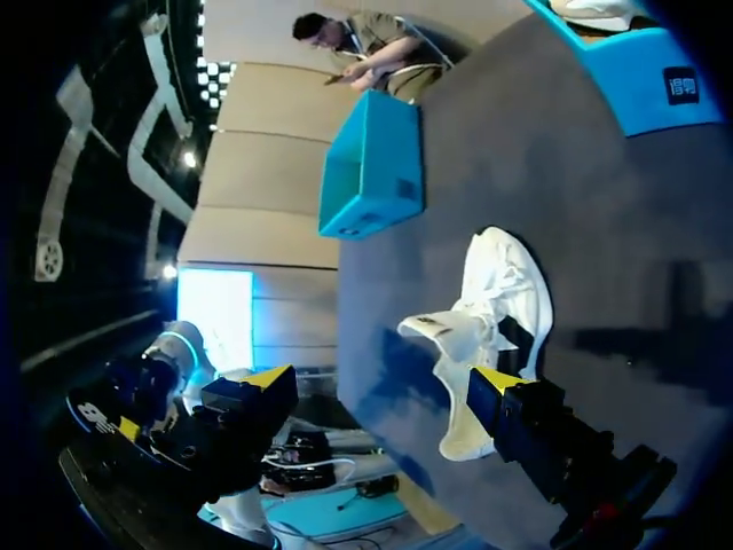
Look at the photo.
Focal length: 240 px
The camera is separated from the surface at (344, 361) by 91 centimeters.
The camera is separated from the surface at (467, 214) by 37 centimeters.
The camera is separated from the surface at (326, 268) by 203 centimeters.
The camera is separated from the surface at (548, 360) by 23 centimeters.
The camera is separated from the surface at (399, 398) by 54 centimeters.
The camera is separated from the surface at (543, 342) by 24 centimeters.
